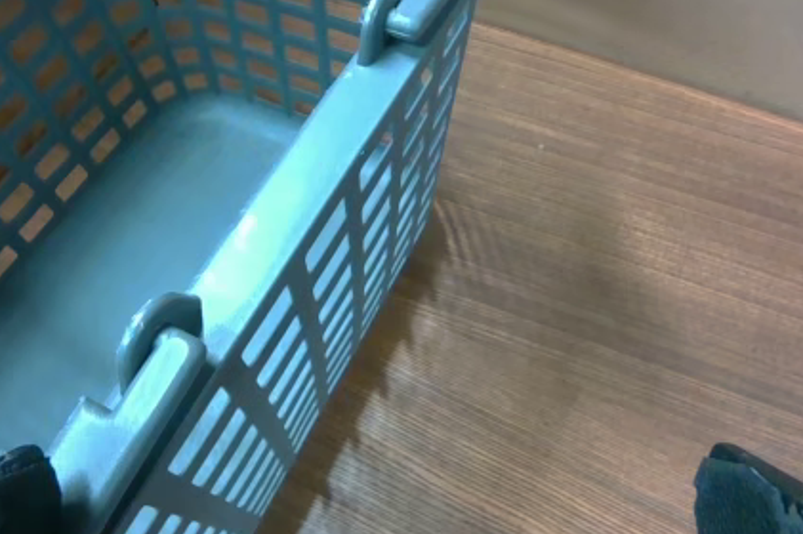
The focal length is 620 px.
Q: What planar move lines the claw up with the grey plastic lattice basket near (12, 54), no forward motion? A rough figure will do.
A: Left: 213 millimetres and up: 24 millimetres.
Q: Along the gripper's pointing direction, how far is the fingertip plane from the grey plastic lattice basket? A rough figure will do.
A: Approx. 299 millimetres.
